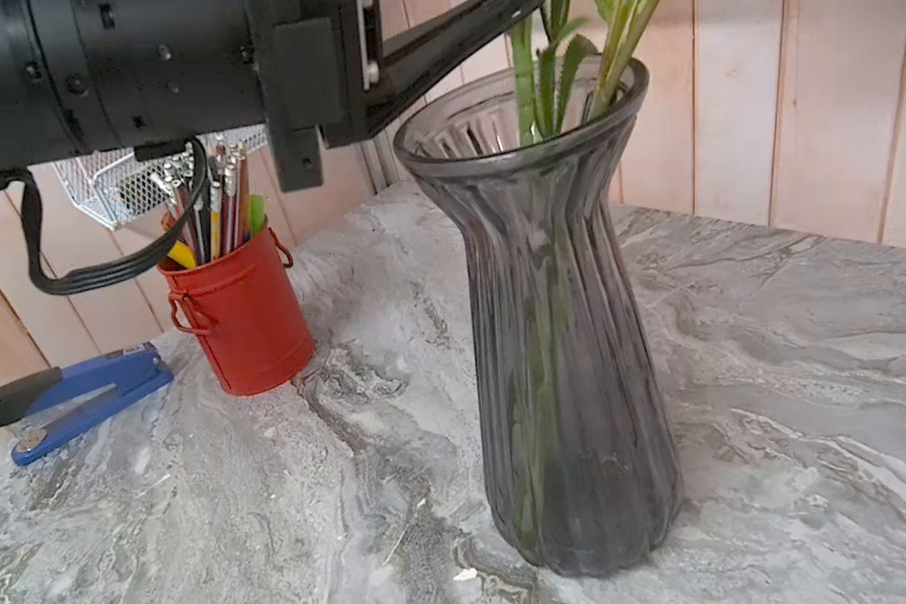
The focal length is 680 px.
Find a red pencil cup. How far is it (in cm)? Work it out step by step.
Pixel: (235, 303)
Edges: (221, 257), (266, 391)
Size in pixels = √((266 − 221)² + (391 − 257)²) = 141 px
Physical size ≈ 11.3 cm
Distance = focal length × physical size ÷ size in pixels = 680 × 11.3 ÷ 141 = 54.5 cm
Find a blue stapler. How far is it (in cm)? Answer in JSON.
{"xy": [127, 375], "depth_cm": 62.8}
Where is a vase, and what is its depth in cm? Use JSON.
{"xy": [579, 450], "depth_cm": 28.6}
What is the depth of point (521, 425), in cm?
29.4
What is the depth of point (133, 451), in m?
0.574
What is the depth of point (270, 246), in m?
0.555
